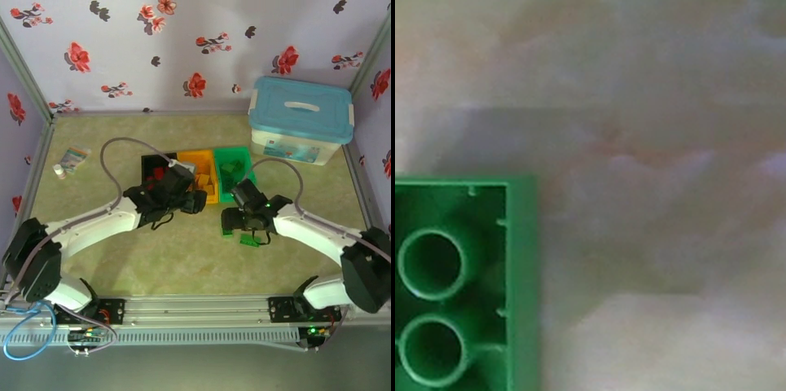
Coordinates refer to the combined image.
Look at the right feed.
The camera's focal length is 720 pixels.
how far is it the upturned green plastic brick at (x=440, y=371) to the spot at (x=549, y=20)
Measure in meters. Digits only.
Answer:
0.072
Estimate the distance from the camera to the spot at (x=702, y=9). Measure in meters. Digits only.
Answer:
0.141
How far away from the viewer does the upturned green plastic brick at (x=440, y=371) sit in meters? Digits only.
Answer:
0.134
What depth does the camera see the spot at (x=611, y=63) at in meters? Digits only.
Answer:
0.145
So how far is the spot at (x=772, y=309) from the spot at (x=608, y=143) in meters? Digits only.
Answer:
0.047
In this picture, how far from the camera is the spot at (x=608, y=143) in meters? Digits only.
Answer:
0.146
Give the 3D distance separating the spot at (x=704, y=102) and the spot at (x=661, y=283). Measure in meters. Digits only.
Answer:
0.038
